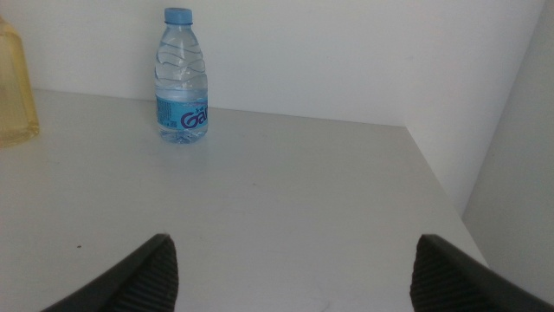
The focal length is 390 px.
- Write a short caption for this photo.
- Two bottles stand near the back of a pale tabletop, seen from between a gripper's dark fingers.
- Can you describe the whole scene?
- A plain, light-coloured table sits against pale walls, with most of its surface empty. A clear bottle with a blue cap stands near the back, and part of a container with yellowish contents shows at the left edge. Two dark gripper fingers reach in from the bottom corners.
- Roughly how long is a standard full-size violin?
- About 60 centimetres.
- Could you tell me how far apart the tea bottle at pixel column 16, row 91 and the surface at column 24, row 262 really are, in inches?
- 10.1 inches
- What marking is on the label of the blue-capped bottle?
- The blue label has large lettering that seems to begin with "Ga".
